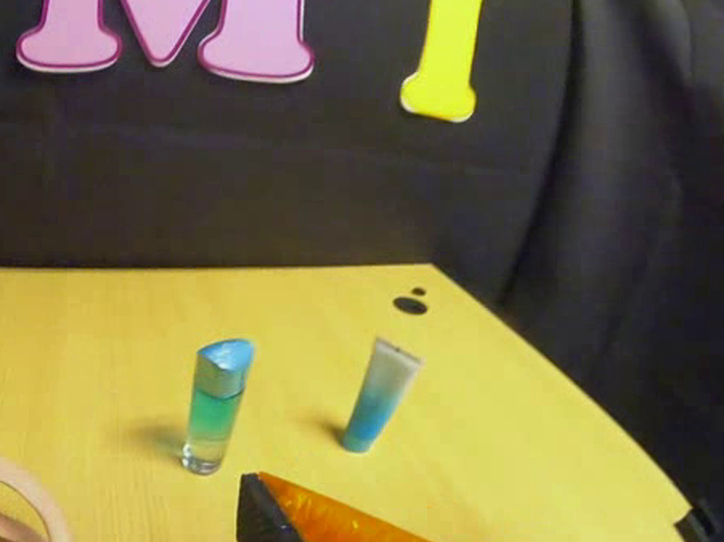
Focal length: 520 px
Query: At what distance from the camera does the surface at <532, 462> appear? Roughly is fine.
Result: 503 millimeters
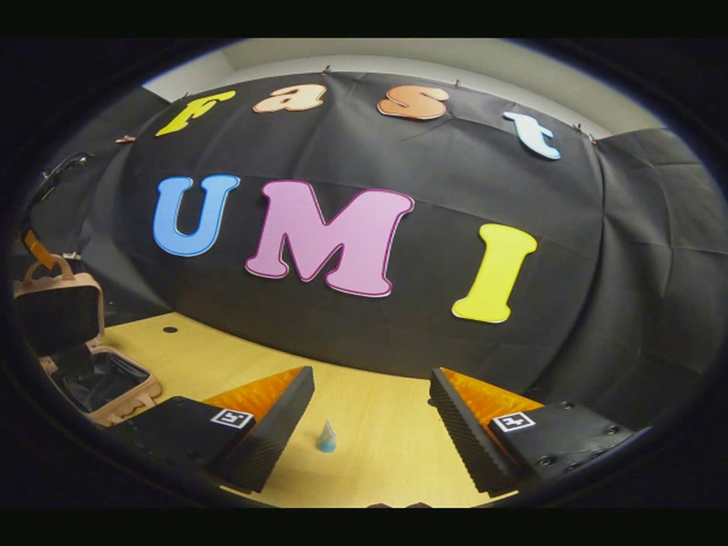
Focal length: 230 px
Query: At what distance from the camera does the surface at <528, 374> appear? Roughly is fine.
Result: 585 millimeters
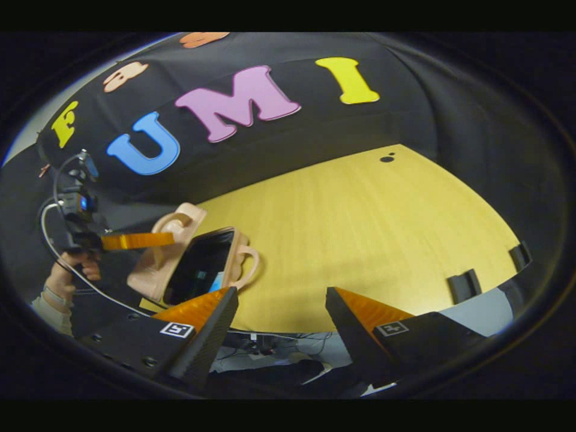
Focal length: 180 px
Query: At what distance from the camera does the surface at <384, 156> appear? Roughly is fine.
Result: 644 millimeters
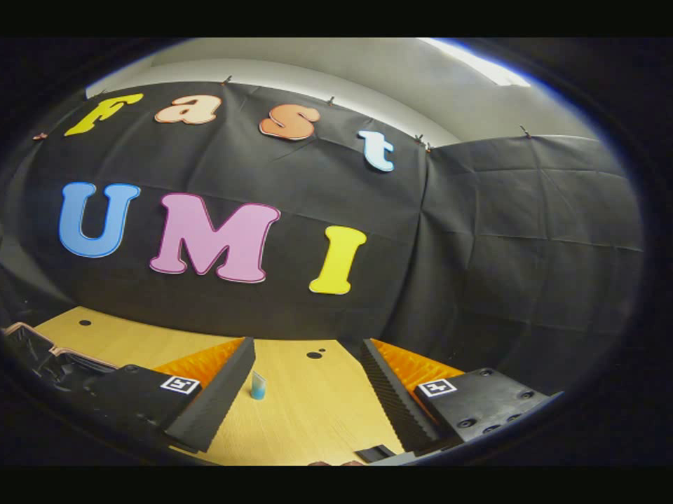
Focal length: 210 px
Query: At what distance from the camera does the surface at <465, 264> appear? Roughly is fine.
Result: 865 millimeters
